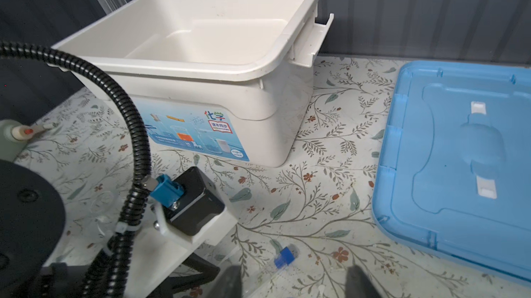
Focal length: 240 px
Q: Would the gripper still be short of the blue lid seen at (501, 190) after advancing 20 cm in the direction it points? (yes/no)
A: No
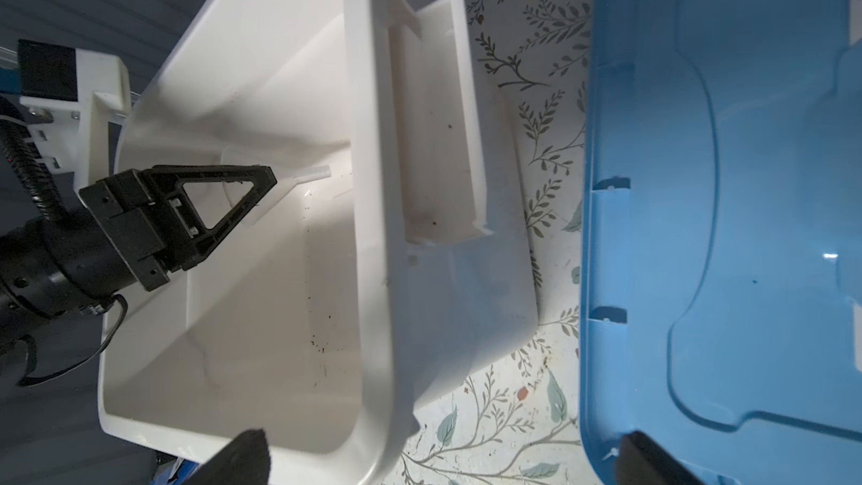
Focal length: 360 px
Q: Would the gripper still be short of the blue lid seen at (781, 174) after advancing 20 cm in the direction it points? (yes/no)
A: No
